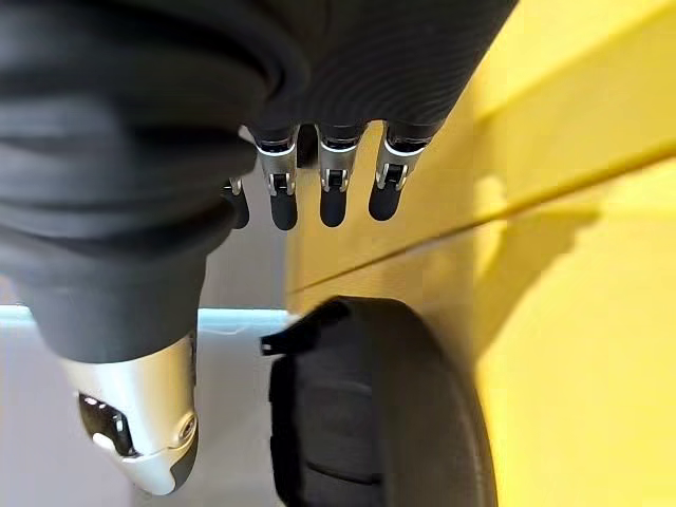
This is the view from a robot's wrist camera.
<question>What's the depth of the surface at <613, 54> in this frame (millimetres)?</question>
<answer>80 millimeters</answer>
<question>What's the depth of the surface at <239, 42> in this frame (millimetres)?</question>
<answer>46 millimeters</answer>
<question>What's the depth of the surface at <524, 51> in this frame (millimetres)?</question>
<answer>105 millimeters</answer>
<question>What's the depth of the surface at <539, 268> in this frame (millimetres)?</question>
<answer>104 millimeters</answer>
<question>What's the depth of the surface at <355, 87> in this frame (millimetres)?</question>
<answer>70 millimeters</answer>
<question>What's the depth of the surface at <444, 473> in this frame (millimetres)?</question>
<answer>114 millimeters</answer>
